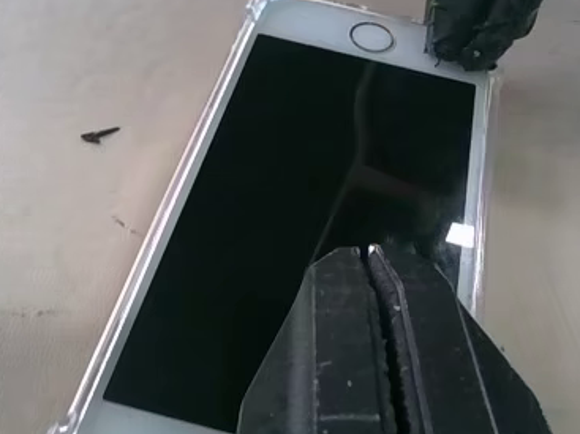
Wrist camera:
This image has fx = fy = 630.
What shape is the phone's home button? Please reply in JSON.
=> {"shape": "round"}
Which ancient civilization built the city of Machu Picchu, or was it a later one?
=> Machu Picchu was built by the Inca in the 15th century, so it is not truly ancient.
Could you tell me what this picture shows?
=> A white smartphone with a dark screen lies on a pale surface, with black gripper fingers reaching in over it.
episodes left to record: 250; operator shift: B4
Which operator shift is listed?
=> Shift B4
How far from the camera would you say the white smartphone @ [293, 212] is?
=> 4.8 in
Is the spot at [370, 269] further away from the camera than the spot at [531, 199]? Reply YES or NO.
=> NO
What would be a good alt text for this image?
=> Black gripper fingers over a white phone in a clear case on a light surface.
